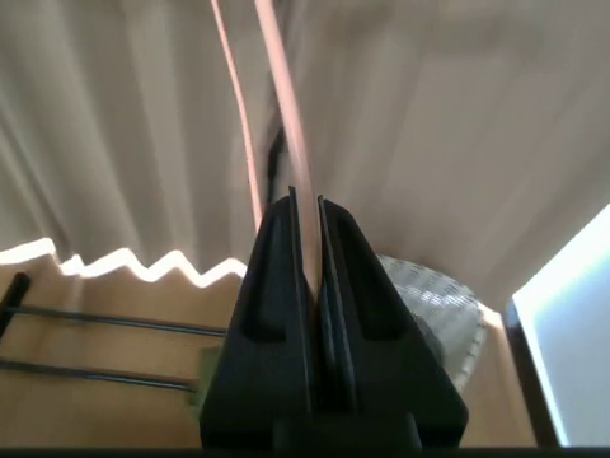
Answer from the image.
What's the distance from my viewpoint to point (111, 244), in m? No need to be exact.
1.18 m.
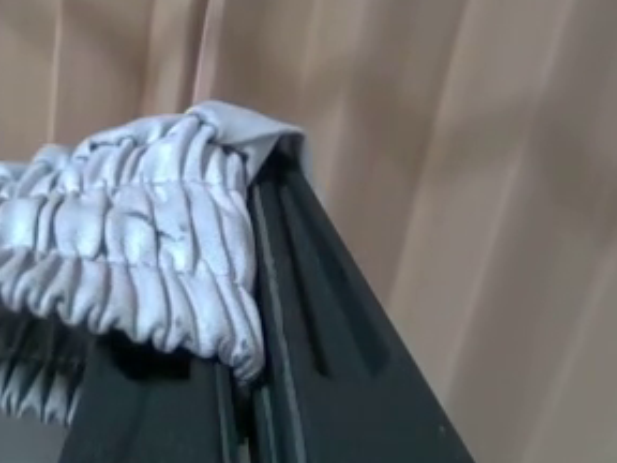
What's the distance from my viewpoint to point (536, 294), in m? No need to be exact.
0.75 m.
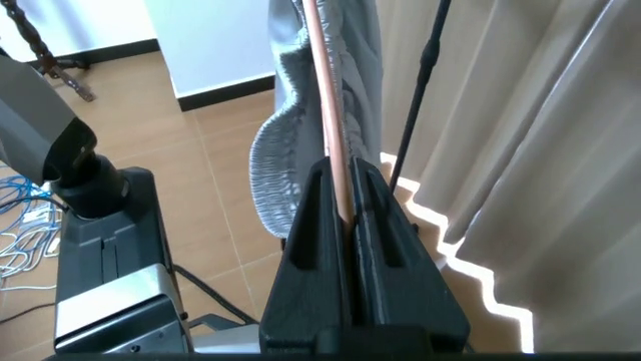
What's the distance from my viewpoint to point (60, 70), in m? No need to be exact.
2.07 m.
